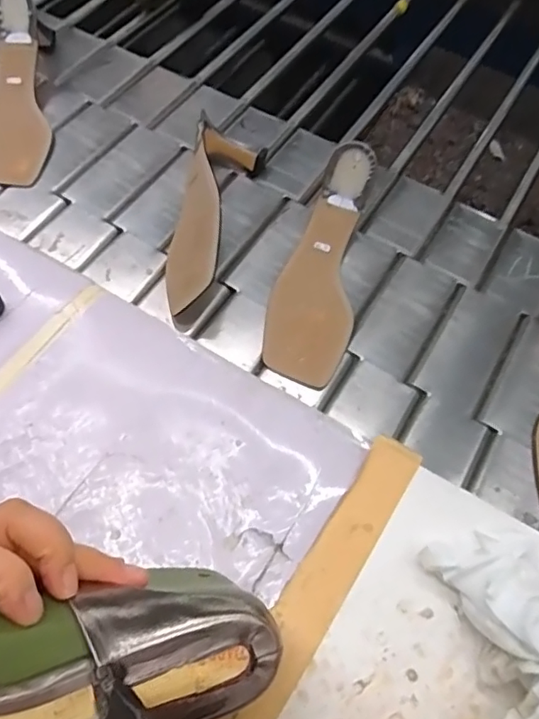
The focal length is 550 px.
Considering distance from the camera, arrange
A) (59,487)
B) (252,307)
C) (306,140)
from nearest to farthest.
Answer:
1. (59,487)
2. (252,307)
3. (306,140)

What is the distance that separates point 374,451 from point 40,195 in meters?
0.41

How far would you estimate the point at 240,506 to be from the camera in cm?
36.2

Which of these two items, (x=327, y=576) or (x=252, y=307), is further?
(x=252, y=307)

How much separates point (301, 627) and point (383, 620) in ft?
0.17

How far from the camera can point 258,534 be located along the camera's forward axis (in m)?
0.35

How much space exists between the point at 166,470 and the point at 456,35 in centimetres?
78.3

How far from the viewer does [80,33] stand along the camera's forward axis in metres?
0.67

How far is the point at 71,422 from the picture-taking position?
385mm

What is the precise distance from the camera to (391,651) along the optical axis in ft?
1.06

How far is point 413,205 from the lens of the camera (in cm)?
56.8

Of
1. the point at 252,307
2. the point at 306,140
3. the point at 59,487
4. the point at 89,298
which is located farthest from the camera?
the point at 306,140

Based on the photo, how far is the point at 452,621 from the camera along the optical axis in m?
0.33

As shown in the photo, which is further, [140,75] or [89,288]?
[140,75]

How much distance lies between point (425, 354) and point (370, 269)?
100 mm

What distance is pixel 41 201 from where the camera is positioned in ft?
1.77

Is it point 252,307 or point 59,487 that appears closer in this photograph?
point 59,487

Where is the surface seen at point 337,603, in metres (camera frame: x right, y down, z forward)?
(0.041, 0.149, 0.334)

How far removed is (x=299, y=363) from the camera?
1.537 ft

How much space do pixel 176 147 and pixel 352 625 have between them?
485 mm

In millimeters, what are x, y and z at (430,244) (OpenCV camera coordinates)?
(159, -114, 545)

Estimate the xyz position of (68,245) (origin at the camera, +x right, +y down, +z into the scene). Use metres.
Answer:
(-0.188, -0.106, 0.513)

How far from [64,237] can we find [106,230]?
39 mm
